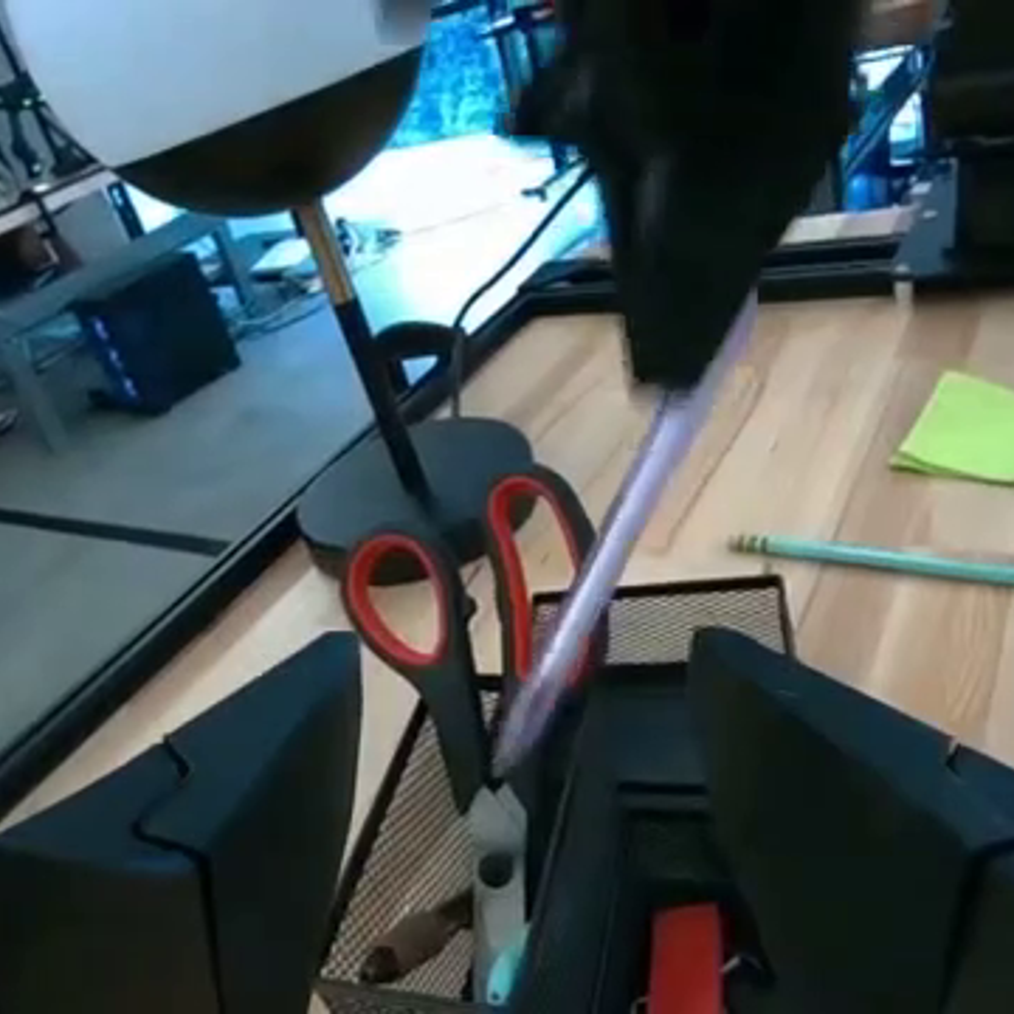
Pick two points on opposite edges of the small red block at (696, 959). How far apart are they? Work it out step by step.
True size ≈ 2.1 cm
Edge pixels: (652, 959), (722, 959)
Apparent size = 722 - 652 = 70 px
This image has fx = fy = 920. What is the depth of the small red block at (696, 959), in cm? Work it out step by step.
Depth = focal length * true size / apparent size = 920 * 2.1 / 70 = 27.6 cm
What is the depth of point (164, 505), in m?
2.683
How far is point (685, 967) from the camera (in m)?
0.270
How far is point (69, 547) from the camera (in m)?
2.621
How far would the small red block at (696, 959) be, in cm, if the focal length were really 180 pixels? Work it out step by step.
Depth = focal length * true size / apparent size = 180 * 2.1 / 70 = 5.4 cm
